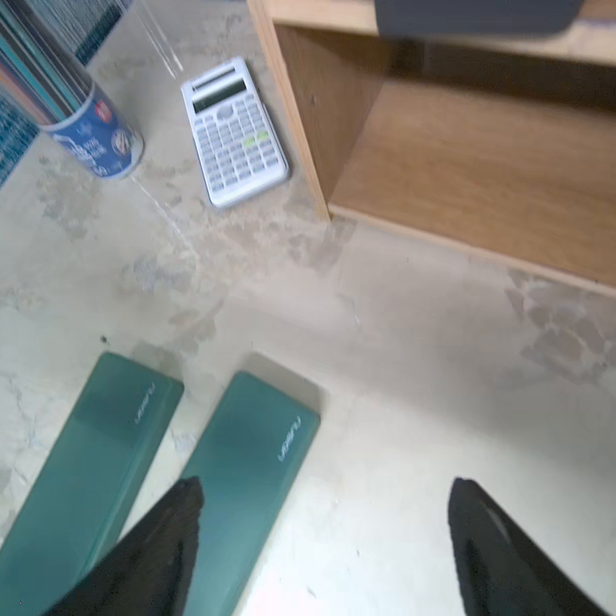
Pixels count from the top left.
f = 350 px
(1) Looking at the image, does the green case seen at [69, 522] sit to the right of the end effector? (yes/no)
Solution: no
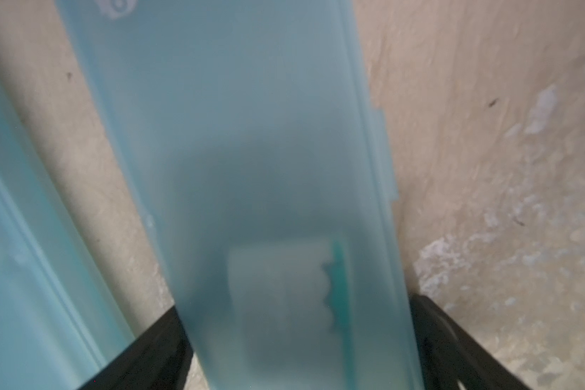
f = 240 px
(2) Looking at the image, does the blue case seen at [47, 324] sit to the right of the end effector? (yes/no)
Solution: no
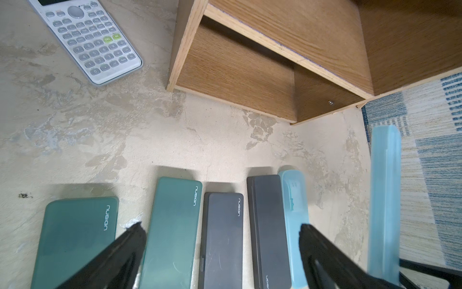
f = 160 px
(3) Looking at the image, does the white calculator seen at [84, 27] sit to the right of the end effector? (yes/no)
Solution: no
